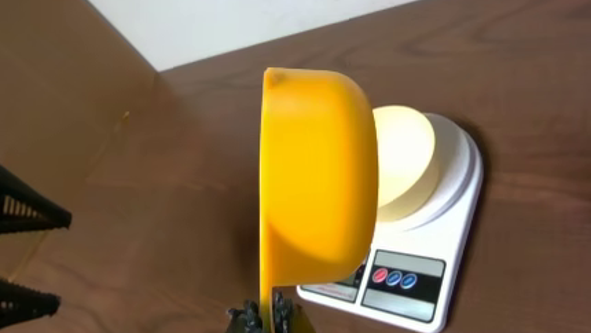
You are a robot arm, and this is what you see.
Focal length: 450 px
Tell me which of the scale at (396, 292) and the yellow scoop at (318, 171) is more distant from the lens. The scale.
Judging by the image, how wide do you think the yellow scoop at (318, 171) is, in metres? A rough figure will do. ~0.03 m.
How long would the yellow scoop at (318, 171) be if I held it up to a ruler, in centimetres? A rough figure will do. ~5 cm.
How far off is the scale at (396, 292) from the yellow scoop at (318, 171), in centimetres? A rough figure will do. ~33 cm.
